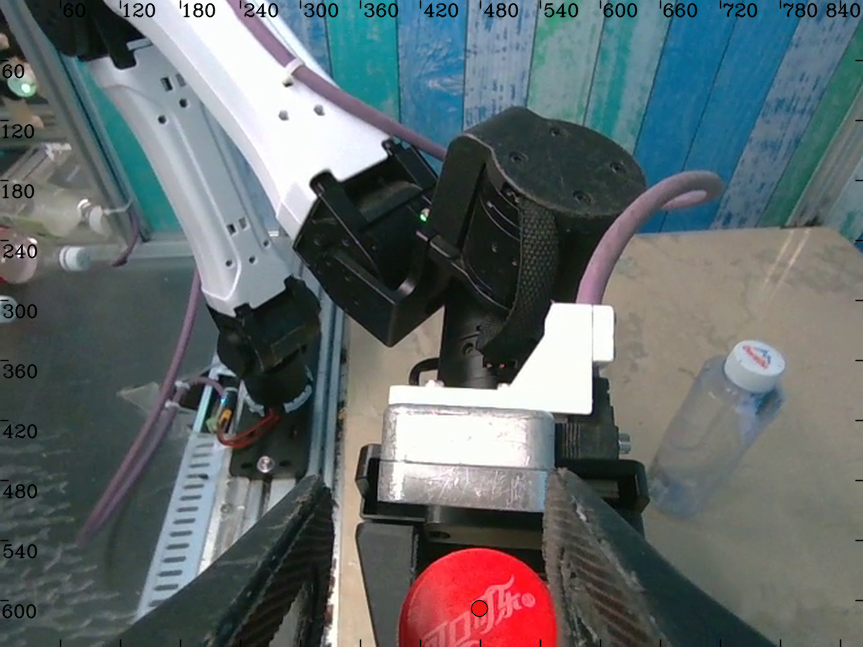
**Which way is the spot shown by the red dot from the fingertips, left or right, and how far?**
right: 0.007 metres

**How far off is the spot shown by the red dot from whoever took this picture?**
0.091 metres

